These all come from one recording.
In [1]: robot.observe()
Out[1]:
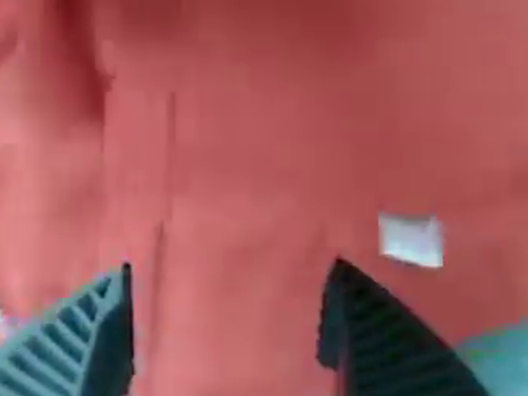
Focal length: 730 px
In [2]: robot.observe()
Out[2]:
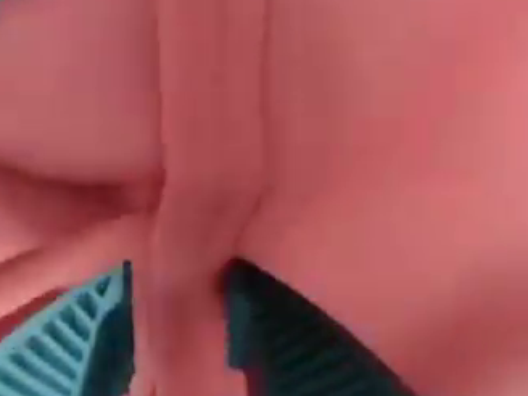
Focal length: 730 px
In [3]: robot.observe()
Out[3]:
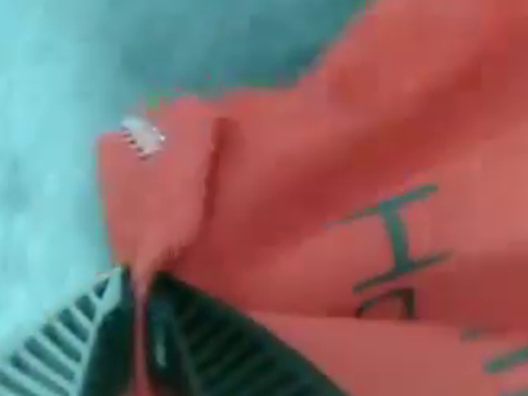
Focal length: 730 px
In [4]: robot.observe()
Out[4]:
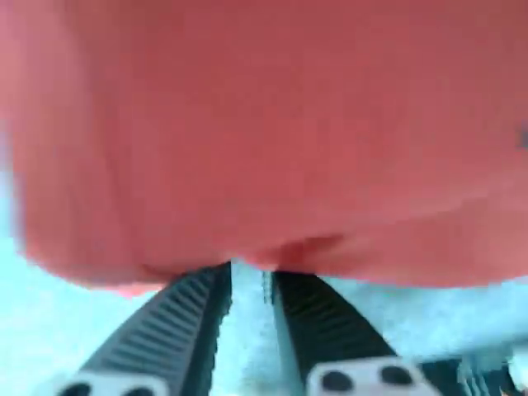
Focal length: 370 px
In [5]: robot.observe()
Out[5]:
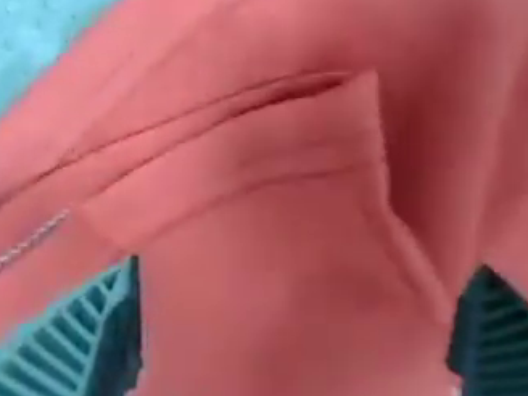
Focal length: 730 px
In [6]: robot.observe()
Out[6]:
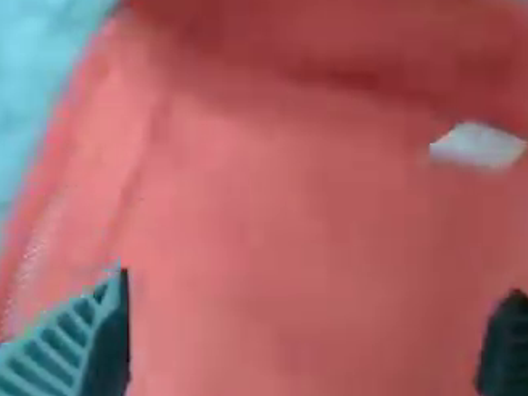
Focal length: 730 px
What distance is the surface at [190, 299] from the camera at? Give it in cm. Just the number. 18.9
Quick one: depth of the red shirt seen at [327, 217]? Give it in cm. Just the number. 18.2
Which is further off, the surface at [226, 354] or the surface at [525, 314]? surface at [226, 354]
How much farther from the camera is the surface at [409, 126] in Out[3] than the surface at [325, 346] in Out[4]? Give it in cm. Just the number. 5.6
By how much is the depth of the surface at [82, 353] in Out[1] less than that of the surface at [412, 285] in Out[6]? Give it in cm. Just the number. 9.1
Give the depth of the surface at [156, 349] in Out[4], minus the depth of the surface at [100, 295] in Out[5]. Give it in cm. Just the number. -3.4
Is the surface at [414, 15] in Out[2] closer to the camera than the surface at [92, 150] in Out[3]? Yep.
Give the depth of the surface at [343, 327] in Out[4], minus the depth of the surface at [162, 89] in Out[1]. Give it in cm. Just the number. -8.1
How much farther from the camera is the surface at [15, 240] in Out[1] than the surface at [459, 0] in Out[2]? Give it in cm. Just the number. 5.2
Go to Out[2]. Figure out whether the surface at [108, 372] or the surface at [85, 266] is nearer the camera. surface at [108, 372]
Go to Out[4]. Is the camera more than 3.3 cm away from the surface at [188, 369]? Yep.
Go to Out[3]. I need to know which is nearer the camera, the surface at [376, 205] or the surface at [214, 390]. surface at [214, 390]
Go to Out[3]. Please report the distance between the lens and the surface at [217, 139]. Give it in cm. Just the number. 14.0
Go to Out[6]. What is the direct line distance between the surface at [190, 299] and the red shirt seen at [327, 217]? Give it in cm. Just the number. 4.1
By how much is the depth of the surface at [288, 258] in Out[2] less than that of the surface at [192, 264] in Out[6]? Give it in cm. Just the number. 3.3
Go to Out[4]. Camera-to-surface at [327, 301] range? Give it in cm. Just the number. 10.3
